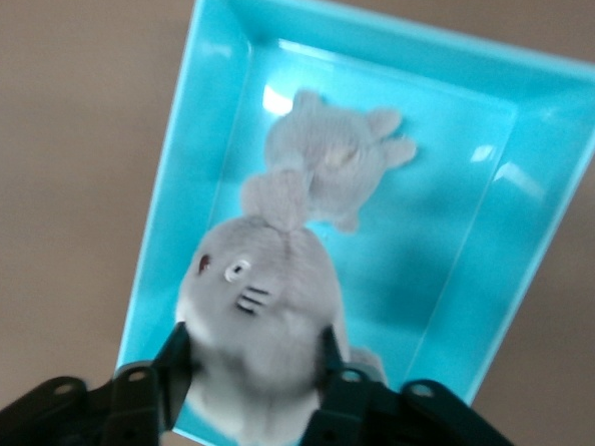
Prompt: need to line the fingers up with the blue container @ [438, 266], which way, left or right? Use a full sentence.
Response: Relative to the gripper, the blue container @ [438, 266] is on the right.

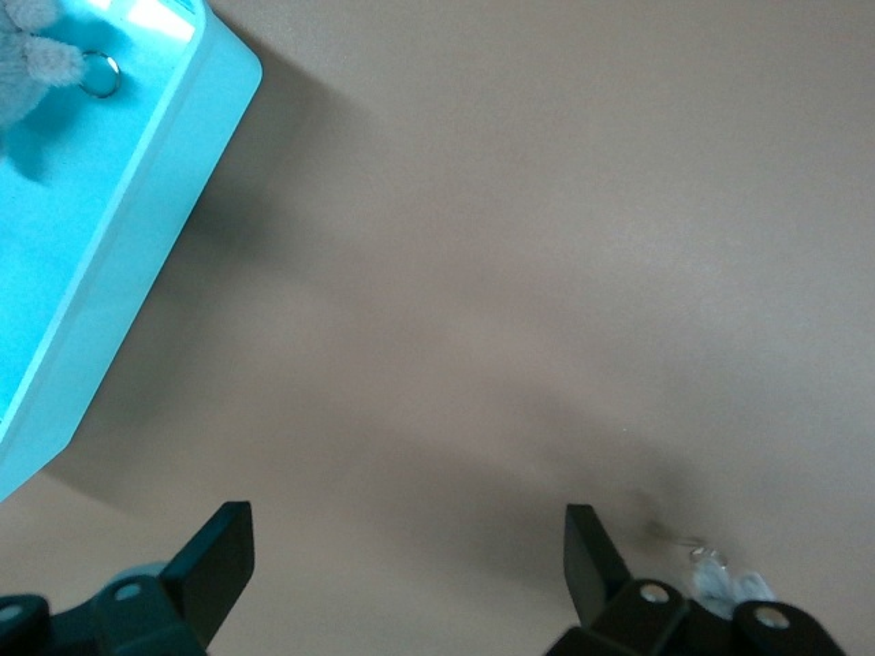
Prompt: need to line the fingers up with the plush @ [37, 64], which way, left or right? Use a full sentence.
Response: Relative to the gripper, the plush @ [37, 64] is on the left.

